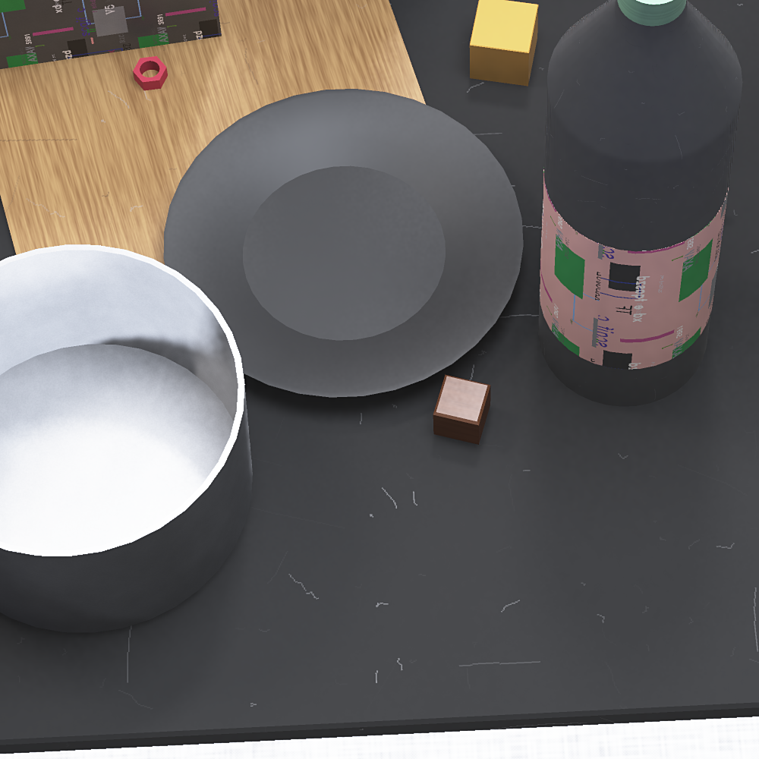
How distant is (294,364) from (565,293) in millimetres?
156

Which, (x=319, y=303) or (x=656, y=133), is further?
(x=319, y=303)

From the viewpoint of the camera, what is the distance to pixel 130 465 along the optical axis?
150.3cm

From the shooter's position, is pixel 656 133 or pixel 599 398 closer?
pixel 656 133

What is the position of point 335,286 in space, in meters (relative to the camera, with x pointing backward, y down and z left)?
(-1.549, -0.049, 0.023)

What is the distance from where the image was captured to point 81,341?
153.4 centimetres

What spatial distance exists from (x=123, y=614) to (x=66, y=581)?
0.173 ft

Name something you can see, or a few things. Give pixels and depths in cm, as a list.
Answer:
- nut (150, 65): 162.0 cm
- block (503, 41): 158.9 cm

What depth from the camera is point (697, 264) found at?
141.4 cm

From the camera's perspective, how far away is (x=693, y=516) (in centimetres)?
148.7

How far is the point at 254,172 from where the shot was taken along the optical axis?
157.8 centimetres

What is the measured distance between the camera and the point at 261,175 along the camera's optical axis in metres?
1.578

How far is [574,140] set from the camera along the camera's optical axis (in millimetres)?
1325

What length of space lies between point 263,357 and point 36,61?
0.233 metres

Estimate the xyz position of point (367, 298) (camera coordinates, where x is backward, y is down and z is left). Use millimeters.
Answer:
(-1545, -42, 6)

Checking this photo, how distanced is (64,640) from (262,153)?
0.291m

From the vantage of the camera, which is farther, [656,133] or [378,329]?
[378,329]

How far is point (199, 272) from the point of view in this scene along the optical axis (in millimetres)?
1545
